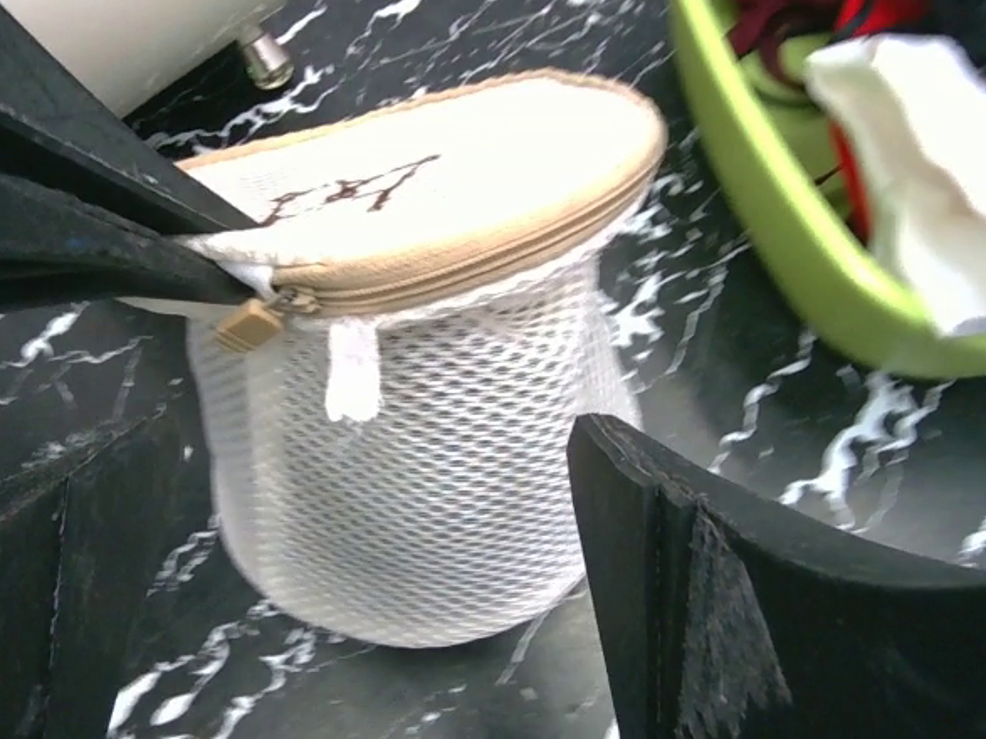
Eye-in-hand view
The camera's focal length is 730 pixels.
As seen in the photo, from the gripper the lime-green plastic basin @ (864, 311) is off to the right.
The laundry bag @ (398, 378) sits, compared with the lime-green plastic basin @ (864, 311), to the left in the photo.
